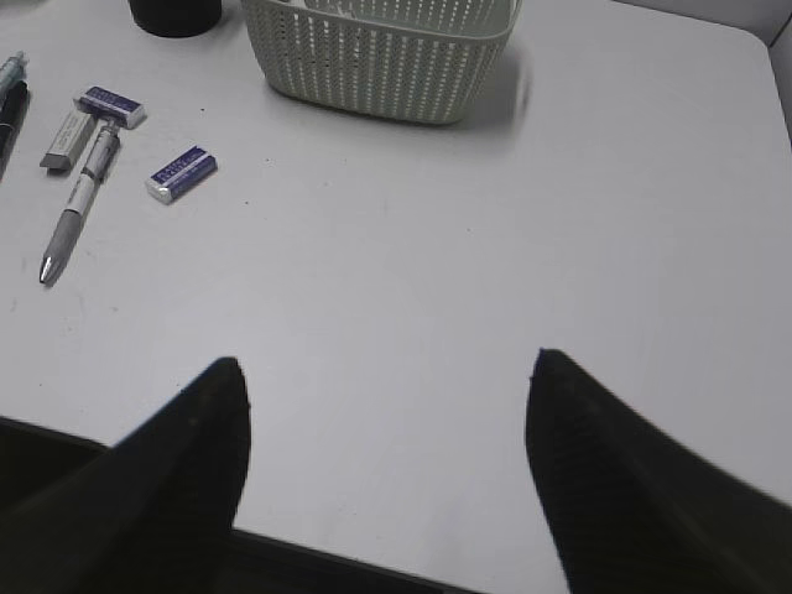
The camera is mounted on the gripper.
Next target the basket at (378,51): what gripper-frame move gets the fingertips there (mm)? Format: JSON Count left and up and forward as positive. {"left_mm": 3, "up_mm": 38, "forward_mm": 362}
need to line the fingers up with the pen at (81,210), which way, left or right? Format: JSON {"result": "left"}
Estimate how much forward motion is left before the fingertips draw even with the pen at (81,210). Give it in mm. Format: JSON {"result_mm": 295}
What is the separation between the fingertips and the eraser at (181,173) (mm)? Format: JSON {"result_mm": 355}
